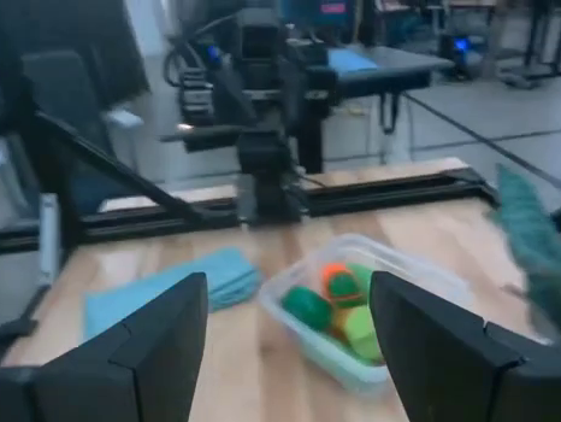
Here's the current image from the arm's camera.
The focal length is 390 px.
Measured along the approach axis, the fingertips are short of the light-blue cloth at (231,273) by 15.4 in.
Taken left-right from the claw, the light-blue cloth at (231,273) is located 1.7 in left.
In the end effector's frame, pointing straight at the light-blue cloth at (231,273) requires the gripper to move down.
